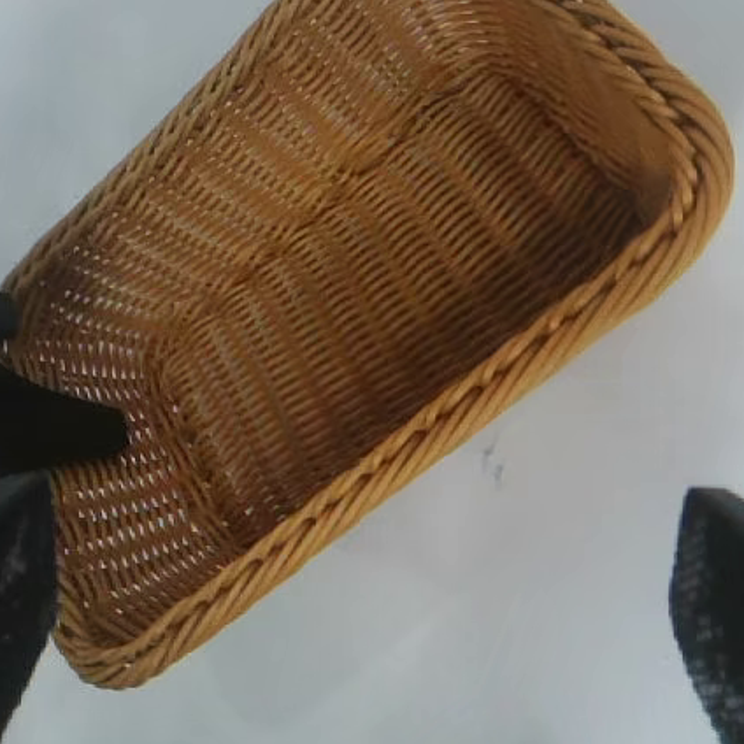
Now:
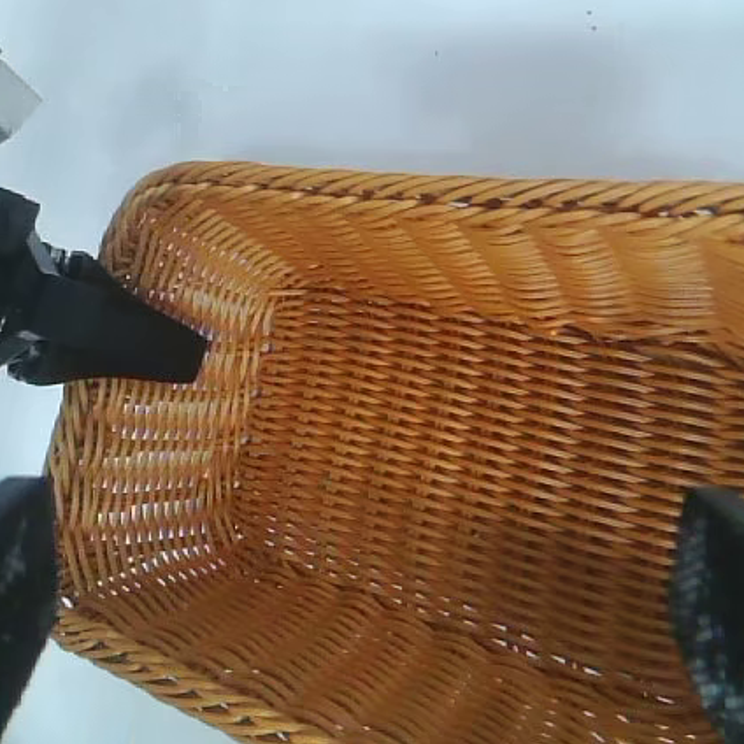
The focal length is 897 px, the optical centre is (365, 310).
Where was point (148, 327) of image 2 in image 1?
moved
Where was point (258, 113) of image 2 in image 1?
hidden
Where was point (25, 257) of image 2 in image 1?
moved
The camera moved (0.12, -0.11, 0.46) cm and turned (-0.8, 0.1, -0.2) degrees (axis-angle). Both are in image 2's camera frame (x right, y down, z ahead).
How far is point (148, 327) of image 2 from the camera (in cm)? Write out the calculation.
Same point in image 1: it moved, so can't triangulate
Depth ≈ 34.5 cm
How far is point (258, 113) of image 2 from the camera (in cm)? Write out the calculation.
Same point in image 1: hidden, so can't triangulate
Depth ≈ 47.2 cm
